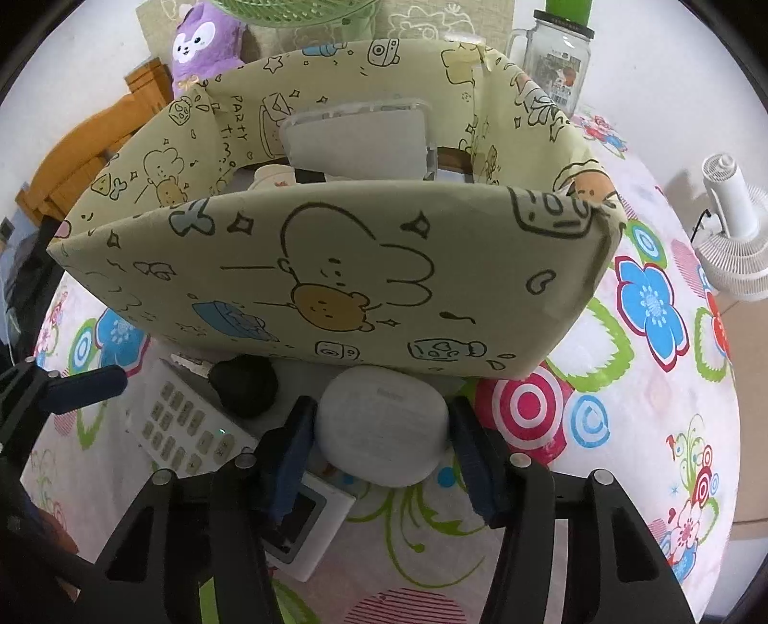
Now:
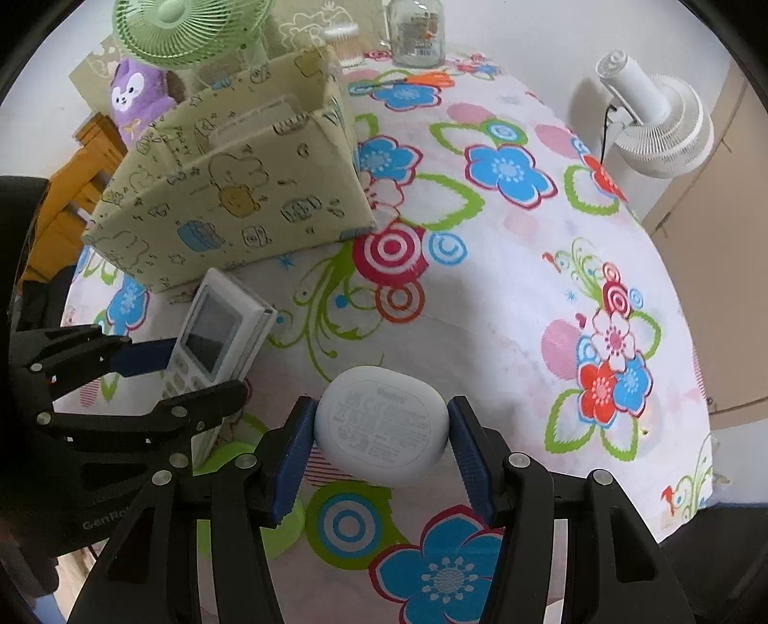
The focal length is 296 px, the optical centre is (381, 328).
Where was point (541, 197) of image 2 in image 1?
[677, 353]
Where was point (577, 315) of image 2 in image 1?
[671, 510]
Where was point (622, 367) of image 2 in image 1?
[680, 558]
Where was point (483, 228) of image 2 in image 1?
[628, 397]
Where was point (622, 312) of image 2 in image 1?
[701, 501]
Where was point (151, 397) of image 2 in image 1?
[138, 487]
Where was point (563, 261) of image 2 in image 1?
[679, 447]
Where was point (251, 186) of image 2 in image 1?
[377, 299]
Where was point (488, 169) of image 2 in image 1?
[637, 300]
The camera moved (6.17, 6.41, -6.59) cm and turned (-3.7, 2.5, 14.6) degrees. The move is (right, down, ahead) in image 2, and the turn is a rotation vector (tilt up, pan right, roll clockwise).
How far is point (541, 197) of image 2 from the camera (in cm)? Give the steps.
Match in image 1: (677, 353)
Lens distortion: too large to triangulate
Estimated depth ≈ 19.4 cm
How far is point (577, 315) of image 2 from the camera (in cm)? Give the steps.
Match in image 1: (671, 510)
Lens distortion: too large to triangulate
Estimated depth ≈ 16.0 cm
